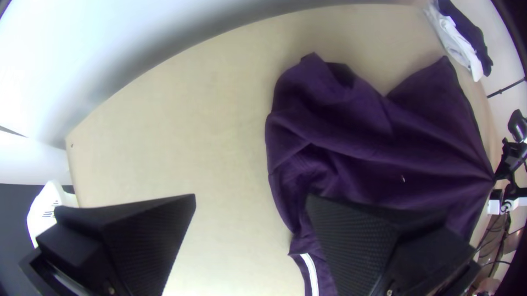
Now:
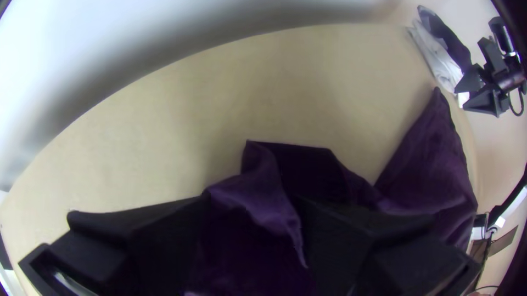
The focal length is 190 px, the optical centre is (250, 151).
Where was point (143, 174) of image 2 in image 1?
[241, 74]
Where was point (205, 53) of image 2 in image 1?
[272, 18]
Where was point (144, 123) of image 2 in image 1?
[240, 50]
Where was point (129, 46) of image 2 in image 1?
[202, 17]
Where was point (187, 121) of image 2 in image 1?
[267, 50]
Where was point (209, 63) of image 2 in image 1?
[276, 23]
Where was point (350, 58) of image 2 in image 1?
[364, 25]
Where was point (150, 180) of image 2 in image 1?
[245, 77]
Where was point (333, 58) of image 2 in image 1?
[352, 25]
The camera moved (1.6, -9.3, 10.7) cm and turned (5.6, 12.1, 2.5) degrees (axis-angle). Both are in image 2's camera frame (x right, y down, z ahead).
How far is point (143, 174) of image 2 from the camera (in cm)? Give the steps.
Same point in image 1: (241, 74)
Lens distortion: too large to triangulate
Estimated depth: about 12.6 cm
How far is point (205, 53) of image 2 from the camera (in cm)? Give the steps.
Same point in image 1: (272, 18)
Lens distortion: too large to triangulate
Estimated depth: about 15.8 cm
